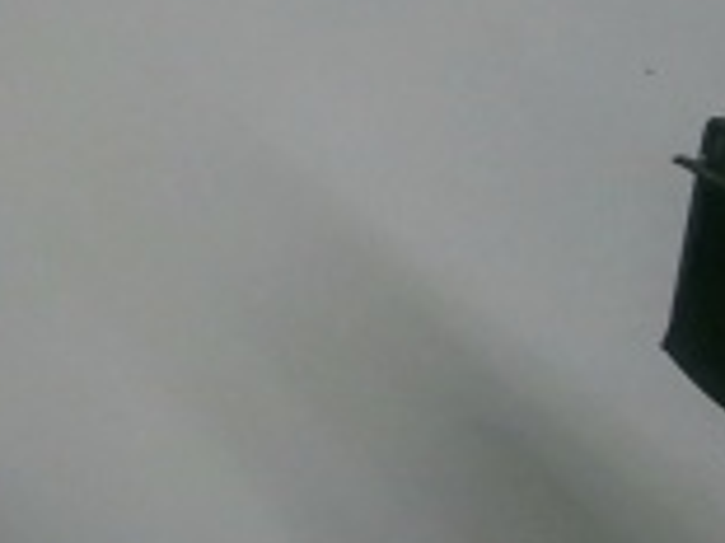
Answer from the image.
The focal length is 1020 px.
> the depth at the surface at <353, 114> in centimetres? No need to be exact.
18
> the depth at the surface at <35, 362> in centimetres? No need to be exact.
16
> the depth at the surface at <315, 259> in centimetres? No need to be exact.
16
> the depth at the surface at <30, 386> in centimetres? No need to be exact.
16
